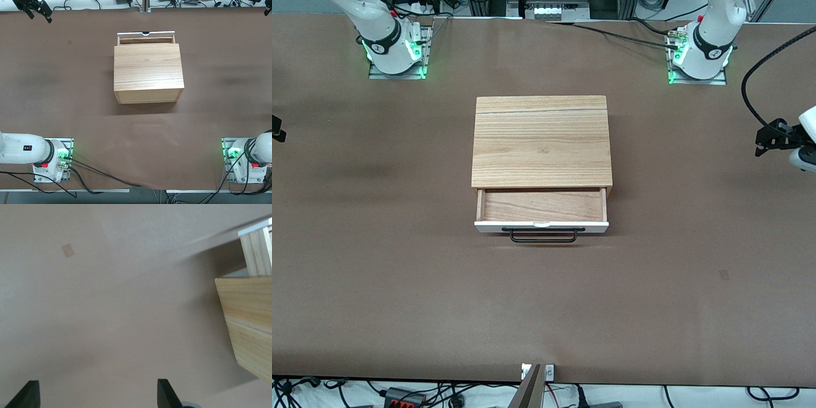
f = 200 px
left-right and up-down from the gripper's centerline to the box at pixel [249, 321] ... right: 32.0 cm and up: 0.7 cm
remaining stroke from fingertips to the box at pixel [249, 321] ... 28.5 cm
